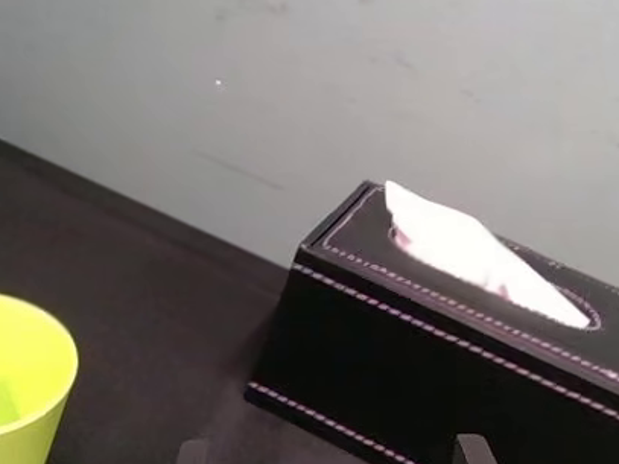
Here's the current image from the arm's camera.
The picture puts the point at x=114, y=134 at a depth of 76.1 cm.
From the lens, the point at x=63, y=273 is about 35.6 cm away.
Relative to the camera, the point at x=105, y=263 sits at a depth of 38.0 cm.
